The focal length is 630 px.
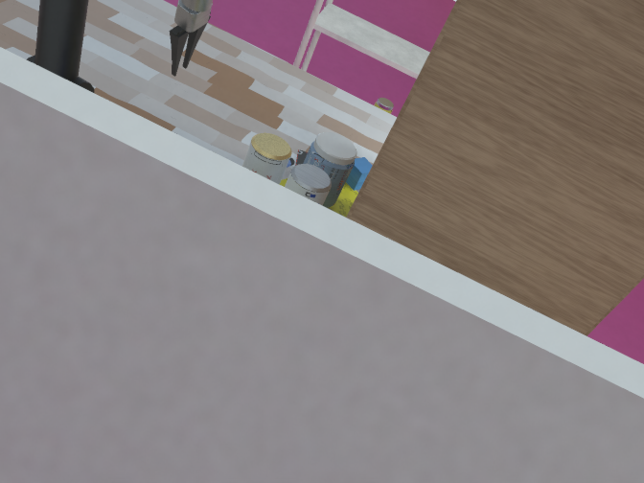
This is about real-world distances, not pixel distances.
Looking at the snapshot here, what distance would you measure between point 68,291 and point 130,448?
113mm

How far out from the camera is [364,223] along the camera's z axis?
2.730ft

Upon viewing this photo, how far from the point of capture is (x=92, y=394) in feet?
1.110

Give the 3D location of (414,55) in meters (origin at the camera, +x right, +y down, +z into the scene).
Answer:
(0.318, -0.640, 2.161)

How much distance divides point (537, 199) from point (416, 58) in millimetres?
1522

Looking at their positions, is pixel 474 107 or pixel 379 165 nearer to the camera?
pixel 474 107

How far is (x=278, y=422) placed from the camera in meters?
0.309

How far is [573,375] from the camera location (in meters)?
0.241

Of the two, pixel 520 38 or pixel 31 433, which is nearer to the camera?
pixel 31 433

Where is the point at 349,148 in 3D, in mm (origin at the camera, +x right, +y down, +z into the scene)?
(47, -160, 1081)

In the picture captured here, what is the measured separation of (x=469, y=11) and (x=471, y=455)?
50.0 cm

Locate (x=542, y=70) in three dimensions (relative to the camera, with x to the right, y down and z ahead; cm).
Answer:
(23.1, -17.9, 65.4)

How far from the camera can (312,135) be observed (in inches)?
50.86

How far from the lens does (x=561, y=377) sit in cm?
24.4

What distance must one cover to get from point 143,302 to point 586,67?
0.538 m

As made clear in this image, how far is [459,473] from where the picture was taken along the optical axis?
0.964ft

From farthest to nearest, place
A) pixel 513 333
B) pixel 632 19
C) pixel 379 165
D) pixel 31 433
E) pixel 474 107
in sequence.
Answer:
pixel 379 165, pixel 474 107, pixel 632 19, pixel 31 433, pixel 513 333

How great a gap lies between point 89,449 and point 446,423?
21.6 cm

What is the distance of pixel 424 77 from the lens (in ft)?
2.294

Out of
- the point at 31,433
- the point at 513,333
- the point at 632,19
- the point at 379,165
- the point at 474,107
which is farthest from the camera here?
the point at 379,165

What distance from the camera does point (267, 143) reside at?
988mm

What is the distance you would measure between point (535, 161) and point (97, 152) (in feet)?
1.877
